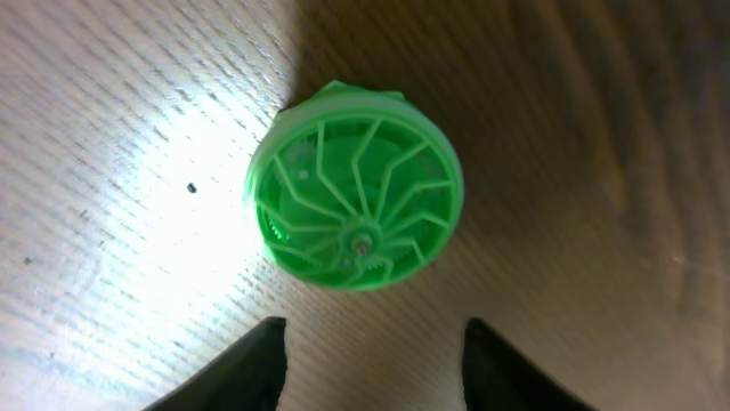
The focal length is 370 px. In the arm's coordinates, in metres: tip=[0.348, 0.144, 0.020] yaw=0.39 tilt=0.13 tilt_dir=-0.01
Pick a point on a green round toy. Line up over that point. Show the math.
Green round toy: at (354, 188)
Where the gripper would land: (353, 258)
Gap right in the image ≈ -0.001 m
Gap up in the image ≈ 0.038 m
Image right, in the arm's axes = (cos(yaw), sin(yaw)) = (cos(0.39), sin(0.39)) = (0.925, 0.380)
Image up, in the arm's axes = (-sin(yaw), cos(yaw)) = (-0.380, 0.925)
Move = gap right × image right + gap up × image up = -0.001 × (0.925, 0.380) + 0.038 × (-0.380, 0.925) = (-0.015, 0.035) m
Target = tip + move = (0.348, 0.144) + (-0.015, 0.035) = (0.333, 0.179) m
Distance to move = √((-0.015)² + 0.035²) = 0.038 m
Lined up before moving (within 0.02 m)? 0.038 ≥ 0.02, so no
